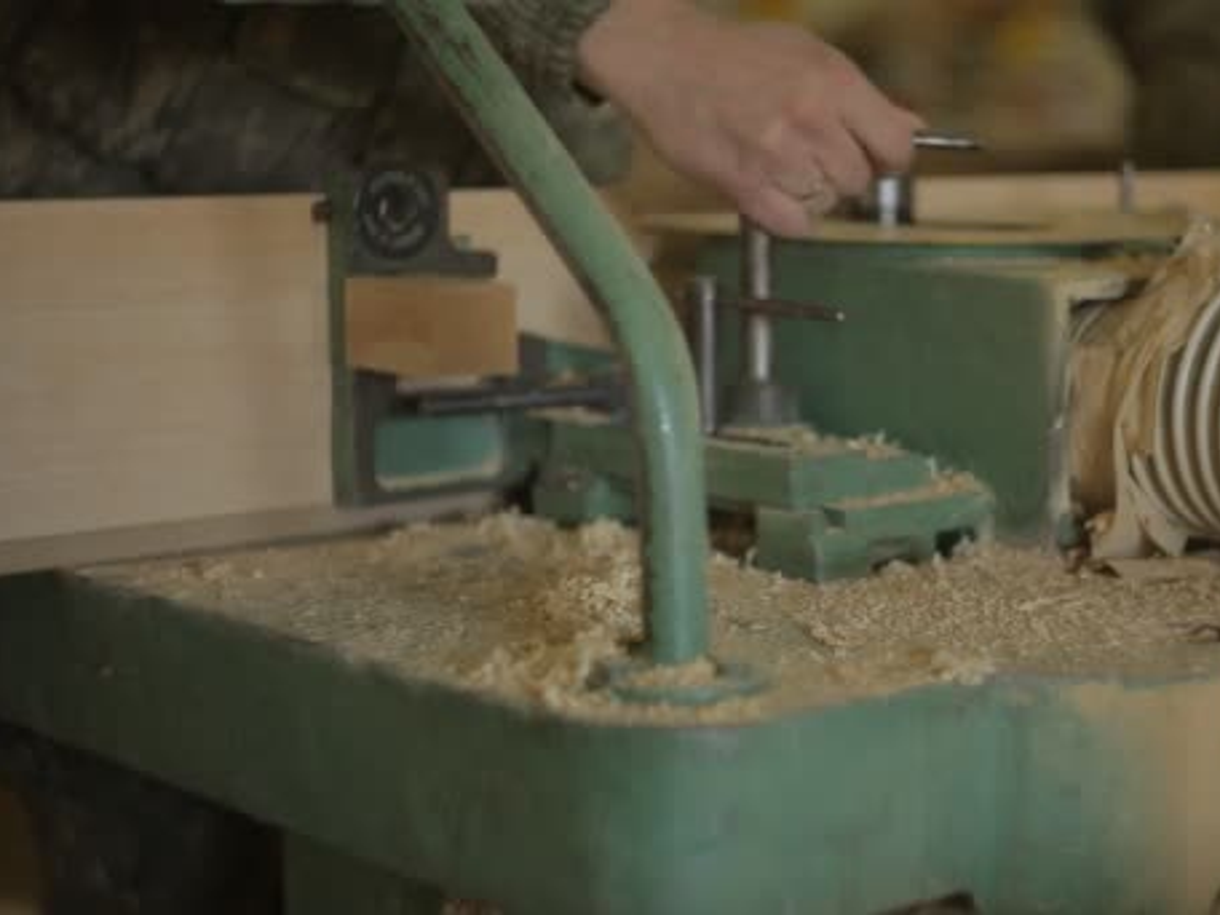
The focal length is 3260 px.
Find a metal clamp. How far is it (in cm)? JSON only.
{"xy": [755, 338], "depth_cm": 152.9}
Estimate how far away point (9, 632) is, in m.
1.45
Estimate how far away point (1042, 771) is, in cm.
124.3
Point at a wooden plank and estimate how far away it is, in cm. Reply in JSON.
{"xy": [1197, 191], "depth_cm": 195.3}
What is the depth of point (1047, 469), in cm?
144.9
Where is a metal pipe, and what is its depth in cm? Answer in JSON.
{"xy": [755, 295], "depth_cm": 152.9}
